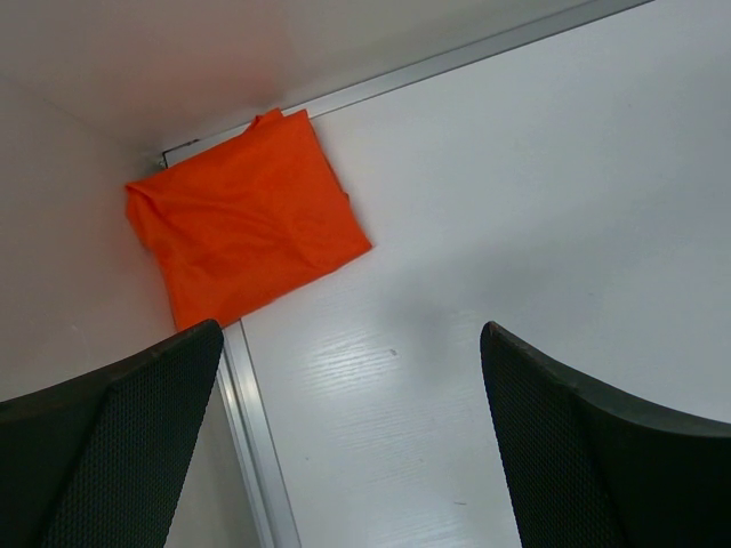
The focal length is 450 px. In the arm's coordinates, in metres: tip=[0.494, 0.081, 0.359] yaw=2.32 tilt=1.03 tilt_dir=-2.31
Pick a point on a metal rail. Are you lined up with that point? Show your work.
Metal rail: at (257, 445)
Spot straight below the gripper: (403, 337)
Error right in the image ~ -0.163 m
Error up in the image ~ -0.121 m
Image right, in the arm's axes = (cos(yaw), sin(yaw)) = (cos(2.32), sin(2.32)) = (-0.681, 0.732)
Image up, in the arm's axes = (-sin(yaw), cos(yaw)) = (-0.732, -0.681)
Move = error right * image right + error up * image up = -0.163 * (-0.681, 0.732) + (-0.121) * (-0.732, -0.681) = (0.200, -0.037) m
New position = tip + move = (0.494, 0.081) + (0.200, -0.037) = (0.694, 0.044) m
Length of the move = sqrt(0.200**2 + (-0.037)**2) = 0.203 m
Lined up (within 0.02 m)? 0.203 >= 0.02, so no
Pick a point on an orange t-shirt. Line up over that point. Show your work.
Orange t-shirt: at (246, 223)
Spot straight below the gripper: (403, 337)
Error right in the image ~ -0.166 m
Error up in the image ~ 0.121 m
Image right, in the arm's axes = (cos(yaw), sin(yaw)) = (cos(2.32), sin(2.32)) = (-0.681, 0.732)
Image up, in the arm's axes = (-sin(yaw), cos(yaw)) = (-0.732, -0.681)
Move = error right * image right + error up * image up = -0.166 * (-0.681, 0.732) + 0.121 * (-0.732, -0.681) = (0.024, -0.204) m
New position = tip + move = (0.494, 0.081) + (0.024, -0.204) = (0.518, -0.123) m
Length of the move = sqrt(0.024**2 + (-0.204)**2) = 0.205 m
Lined up before moving (within 0.02 m)? 0.205 >= 0.02, so no
